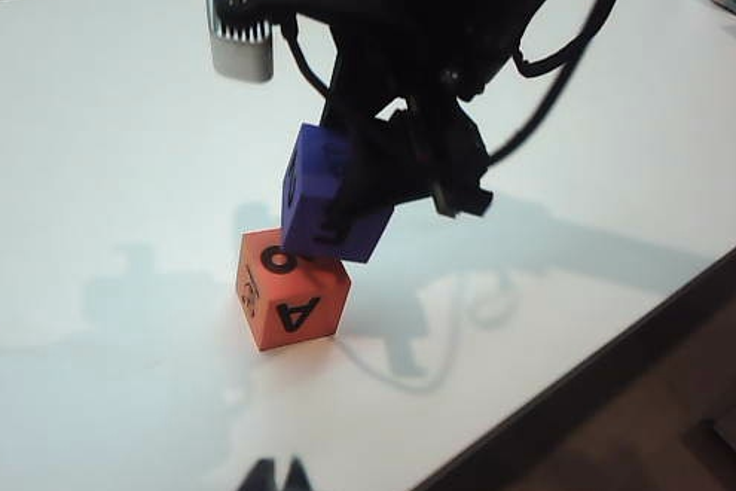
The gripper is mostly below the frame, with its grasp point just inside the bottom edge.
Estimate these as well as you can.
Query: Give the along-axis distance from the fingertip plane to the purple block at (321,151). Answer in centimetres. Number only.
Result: 26.4
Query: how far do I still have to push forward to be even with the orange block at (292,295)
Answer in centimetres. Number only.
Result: 24.2
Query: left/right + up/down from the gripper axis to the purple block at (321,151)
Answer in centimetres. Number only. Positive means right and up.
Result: [-0.6, -6.4]
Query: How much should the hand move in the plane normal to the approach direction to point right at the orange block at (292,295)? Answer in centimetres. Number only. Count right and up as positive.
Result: [-2.3, -14.1]
